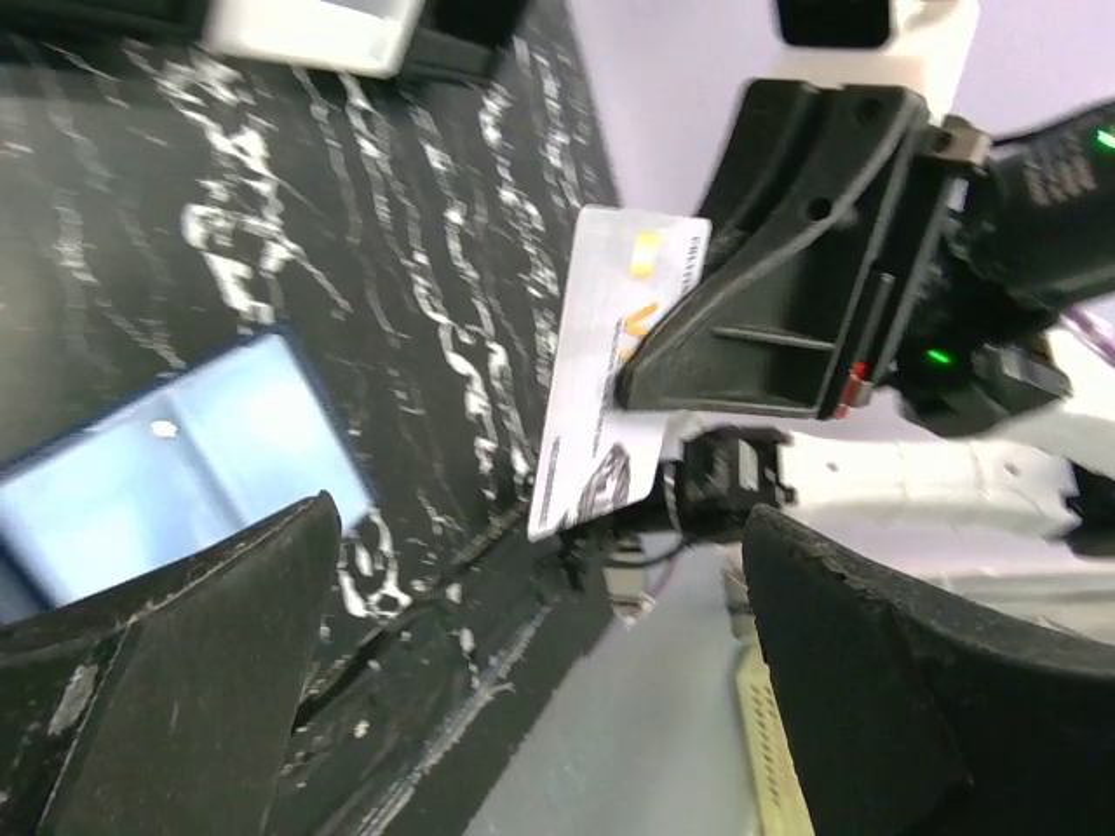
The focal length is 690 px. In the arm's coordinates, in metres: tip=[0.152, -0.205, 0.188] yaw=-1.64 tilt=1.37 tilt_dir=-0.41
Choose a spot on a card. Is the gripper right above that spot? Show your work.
Card: pixel (636, 260)
Spot straight below the gripper: (122, 550)
Error right in the picture ≈ 0.013 m
Error up in the picture ≈ 0.062 m
Picture right, in the arm's axes = (cos(yaw), sin(yaw)) = (cos(-1.64), sin(-1.64)) = (-0.069, -0.998)
Picture up, in the arm's axes = (-sin(yaw), cos(yaw)) = (0.998, -0.069)
Move = error right * picture right + error up * picture up = 0.013 * (-0.069, -0.998) + 0.062 * (0.998, -0.069) = (0.061, -0.017) m
New position = tip + move = (0.152, -0.205) + (0.061, -0.017) = (0.213, -0.222) m
Length of the move = sqrt(0.061^2 + (-0.017)^2) = 0.063 m
Lined up (within 0.02 m)? 0.063 >= 0.02, so no
